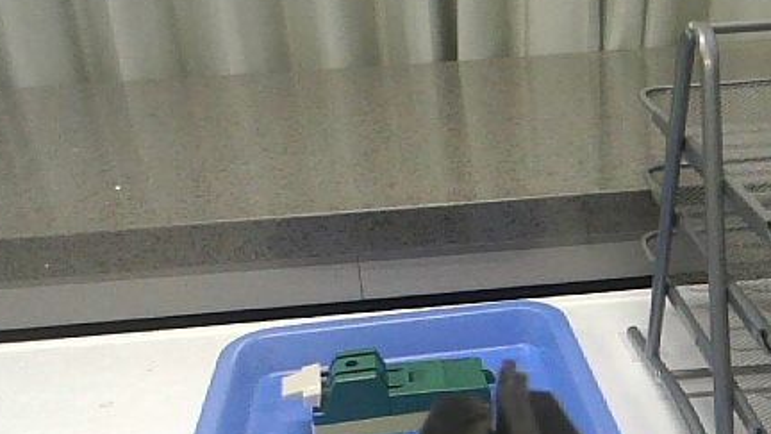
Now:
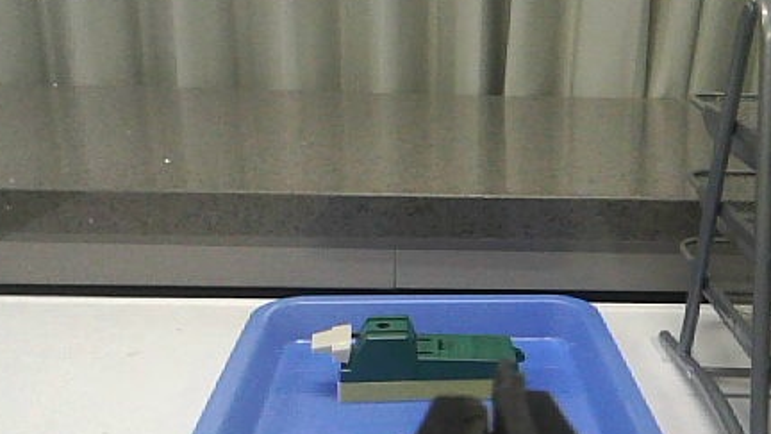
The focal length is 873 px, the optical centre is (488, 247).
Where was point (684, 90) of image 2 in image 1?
[639, 37]
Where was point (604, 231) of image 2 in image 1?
[566, 226]
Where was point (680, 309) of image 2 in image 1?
[647, 299]
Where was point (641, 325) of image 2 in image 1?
[609, 320]
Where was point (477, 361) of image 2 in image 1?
[447, 391]
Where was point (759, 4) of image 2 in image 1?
[696, 32]
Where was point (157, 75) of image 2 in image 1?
[100, 70]
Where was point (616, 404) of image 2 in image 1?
[587, 426]
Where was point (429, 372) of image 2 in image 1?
[401, 406]
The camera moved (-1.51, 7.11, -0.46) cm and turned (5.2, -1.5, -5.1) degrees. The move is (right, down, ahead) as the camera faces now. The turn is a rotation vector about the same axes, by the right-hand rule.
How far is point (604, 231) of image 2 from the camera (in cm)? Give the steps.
Same point in image 1: (566, 226)
Lens distortion: small
Corrected for the turn = (566, 226) rotated by (-5.2, 1.5, 5.1) degrees = (587, 313)
Parallax in y = 313 − 231 = 82 px
Pixels from centre = 313 − 247 = 66 px
Depth = (focal length × move down − pixels from centre × move ahead) ÷ parallax = (873 × 7.11 − 66 × (-0.46)) ÷ 82 = (6207.03 − (-30.36)) ÷ 82 = 6237.39 ÷ 82 = 76.1 cm
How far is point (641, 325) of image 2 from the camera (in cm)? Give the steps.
Same point in image 1: (609, 320)
Lens distortion: small
Corrected for the turn = (609, 320) rotated by (-5.2, 1.5, 5.1) degrees = (623, 413)
Parallax in y = 413 − 325 = 88 px
Pixels from centre = 413 − 247 = 166 px
Depth = (focal length × move down − pixels from centre × move ahead) ÷ parallax = (873 × 7.11 − 166 × (-0.46)) ÷ 88 = (6207.03 − (-76.36)) ÷ 88 = 6283.39 ÷ 88 = 71.4 cm
